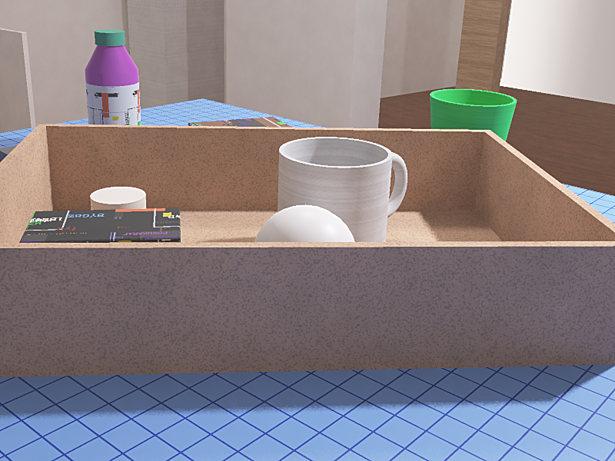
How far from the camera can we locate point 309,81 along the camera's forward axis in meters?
2.539

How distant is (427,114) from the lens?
435.3 cm

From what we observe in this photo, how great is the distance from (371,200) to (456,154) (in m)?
0.161

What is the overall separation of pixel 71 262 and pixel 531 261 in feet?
0.795

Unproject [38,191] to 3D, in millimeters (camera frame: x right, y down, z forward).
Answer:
(-209, -30, 575)

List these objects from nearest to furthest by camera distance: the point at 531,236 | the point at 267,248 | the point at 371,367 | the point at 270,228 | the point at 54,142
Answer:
the point at 267,248 < the point at 371,367 < the point at 270,228 < the point at 531,236 < the point at 54,142

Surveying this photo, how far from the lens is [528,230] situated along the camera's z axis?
54.3 cm

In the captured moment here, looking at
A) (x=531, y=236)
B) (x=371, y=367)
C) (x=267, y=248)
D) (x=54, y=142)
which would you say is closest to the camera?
(x=267, y=248)

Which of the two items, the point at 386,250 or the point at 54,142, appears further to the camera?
the point at 54,142

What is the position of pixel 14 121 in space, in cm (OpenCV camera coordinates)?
(-78.2, -29.1, 197.7)

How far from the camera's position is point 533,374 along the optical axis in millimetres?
417

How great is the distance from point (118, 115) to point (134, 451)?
49.3 centimetres

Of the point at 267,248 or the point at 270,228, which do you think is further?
the point at 270,228

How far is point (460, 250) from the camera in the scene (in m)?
0.394

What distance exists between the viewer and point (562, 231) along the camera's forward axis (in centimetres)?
48.8

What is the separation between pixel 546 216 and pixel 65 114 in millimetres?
3137

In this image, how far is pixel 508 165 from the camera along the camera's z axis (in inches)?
22.93

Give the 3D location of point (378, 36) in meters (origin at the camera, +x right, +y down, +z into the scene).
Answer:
(0.237, -0.648, 2.469)

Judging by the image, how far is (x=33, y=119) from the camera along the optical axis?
194.2 centimetres

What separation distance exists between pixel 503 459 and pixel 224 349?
15.3 cm

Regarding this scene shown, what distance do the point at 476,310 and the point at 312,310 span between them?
0.091m

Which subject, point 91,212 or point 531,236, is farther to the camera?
point 531,236

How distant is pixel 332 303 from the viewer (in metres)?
0.398
